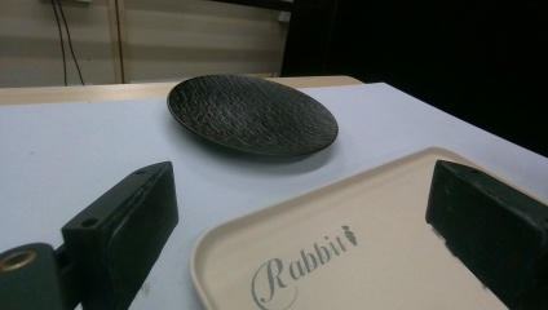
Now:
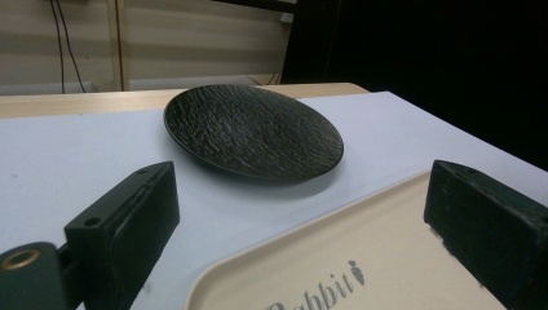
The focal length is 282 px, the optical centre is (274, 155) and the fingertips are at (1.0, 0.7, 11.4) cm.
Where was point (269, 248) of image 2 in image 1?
[267, 213]
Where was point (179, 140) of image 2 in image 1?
[182, 121]
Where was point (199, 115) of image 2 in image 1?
[200, 102]
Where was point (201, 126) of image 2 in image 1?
[202, 111]
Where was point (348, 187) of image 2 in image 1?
[343, 165]
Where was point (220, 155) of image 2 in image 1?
[221, 135]
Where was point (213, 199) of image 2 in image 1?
[215, 174]
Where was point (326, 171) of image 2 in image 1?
[321, 148]
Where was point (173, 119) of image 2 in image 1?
[176, 104]
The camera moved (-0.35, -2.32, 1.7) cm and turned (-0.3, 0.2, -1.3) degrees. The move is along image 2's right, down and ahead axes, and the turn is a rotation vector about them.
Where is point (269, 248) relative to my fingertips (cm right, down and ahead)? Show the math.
Match in image 1: (267, 213)
Lens distortion: small
Without the rotation = (267, 213) rotated by (0.3, -0.2, 1.3) degrees = (265, 211)
Shift in y = 211 - 248 = -37 px
Pixels from centre = 211 - 155 = 56 px
Depth = (focal length * move down - pixels from centre * move ahead) / shift = (282 * (-2.32) - 56 * 1.7) / (-37) = (-654.24 - 95.2) / (-37) = -749.44 / (-37) = 20.3 cm
Right of the camera = (x - centre x) * depth / focal length = (269 - 274) * 20.3 / 282 = -0.4 cm
Down from the camera = (y - centre y) * depth / focal length = (248 - 155) * 20.3 / 282 = 6.7 cm
Offset = (right, down, depth) - fingertips = (-0.4, 6.7, 20.3) - (1.0, 0.7, 11.4) = (-1.4, 6.0, 8.9) cm
Between the fingers? no
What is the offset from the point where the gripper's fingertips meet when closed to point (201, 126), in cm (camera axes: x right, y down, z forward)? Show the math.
Match in image 1: (202, 111)
Lens distortion: small
Without the rotation = (202, 111) rotated by (0.3, -0.2, 1.3) degrees = (202, 108)
Shift in y = 108 - 126 = -18 px
Pixels from centre = 108 - 155 = -47 px
Depth = (focal length * move down - pixels from centre * move ahead) / shift = (282 * (-2.32) - (-47) * 1.7) / (-18) = (-654.24 - (-79.9)) / (-18) = -574.34 / (-18) = 31.9 cm
Right of the camera = (x - centre x) * depth / focal length = (201 - 274) * 31.9 / 282 = -8.3 cm
Down from the camera = (y - centre y) * depth / focal length = (126 - 155) * 31.9 / 282 = -3.3 cm
Offset = (right, down, depth) - fingertips = (-8.3, -3.3, 31.9) - (1.0, 0.7, 11.4) = (-9.3, -4.0, 20.5) cm
Between the fingers? no
